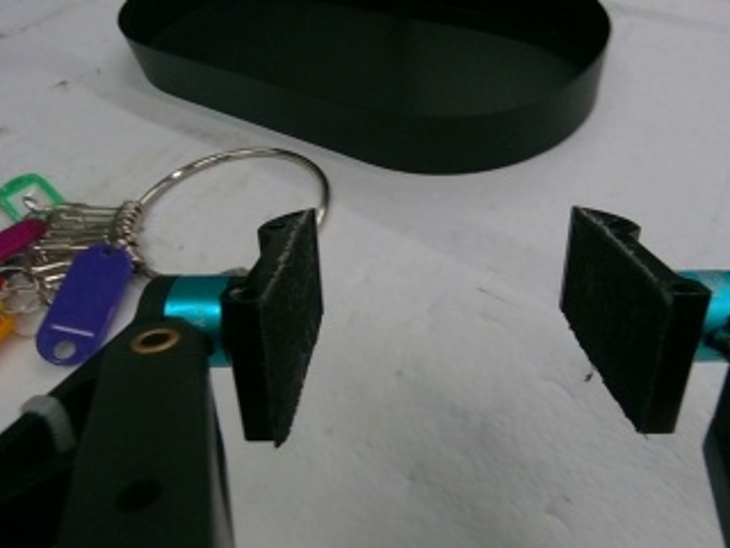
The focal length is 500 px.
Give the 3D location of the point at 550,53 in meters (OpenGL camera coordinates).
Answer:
(0.104, 0.123, -0.267)

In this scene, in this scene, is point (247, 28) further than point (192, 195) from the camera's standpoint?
Yes

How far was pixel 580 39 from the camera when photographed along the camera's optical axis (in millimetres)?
255

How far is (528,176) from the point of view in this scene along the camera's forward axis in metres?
0.21

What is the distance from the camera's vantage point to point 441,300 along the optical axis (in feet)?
0.58

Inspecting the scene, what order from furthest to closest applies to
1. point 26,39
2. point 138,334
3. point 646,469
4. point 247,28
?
point 26,39 → point 247,28 → point 646,469 → point 138,334

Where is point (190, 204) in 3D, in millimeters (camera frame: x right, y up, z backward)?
(-78, 32, -231)

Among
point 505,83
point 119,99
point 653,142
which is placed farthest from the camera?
point 119,99

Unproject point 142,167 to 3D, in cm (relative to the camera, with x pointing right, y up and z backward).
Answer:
(-11.0, 5.3, -25.5)

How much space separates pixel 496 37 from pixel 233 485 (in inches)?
10.70

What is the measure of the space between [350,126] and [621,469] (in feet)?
0.55

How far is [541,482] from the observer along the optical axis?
13.2 centimetres

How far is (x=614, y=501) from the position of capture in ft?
0.41

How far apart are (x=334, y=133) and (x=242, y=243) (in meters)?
0.07

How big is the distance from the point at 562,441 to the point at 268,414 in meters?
0.10

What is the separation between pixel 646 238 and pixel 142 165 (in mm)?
234

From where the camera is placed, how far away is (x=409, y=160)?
21.7 centimetres

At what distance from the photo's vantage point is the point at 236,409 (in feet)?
0.53

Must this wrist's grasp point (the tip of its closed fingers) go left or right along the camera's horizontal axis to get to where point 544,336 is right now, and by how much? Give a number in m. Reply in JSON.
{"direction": "right", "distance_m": 0.042}

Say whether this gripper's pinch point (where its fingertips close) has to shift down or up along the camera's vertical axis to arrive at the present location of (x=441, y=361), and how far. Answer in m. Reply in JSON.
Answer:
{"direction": "down", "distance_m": 0.022}

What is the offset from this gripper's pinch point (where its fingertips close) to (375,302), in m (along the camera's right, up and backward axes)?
(-0.014, -0.004, -0.069)

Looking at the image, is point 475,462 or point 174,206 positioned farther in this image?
point 174,206

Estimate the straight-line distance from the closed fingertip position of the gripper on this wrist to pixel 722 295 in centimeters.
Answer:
5.4

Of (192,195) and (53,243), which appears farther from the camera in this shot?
(192,195)

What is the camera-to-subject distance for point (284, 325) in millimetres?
85

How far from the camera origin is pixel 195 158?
0.25m

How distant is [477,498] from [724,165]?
0.571ft
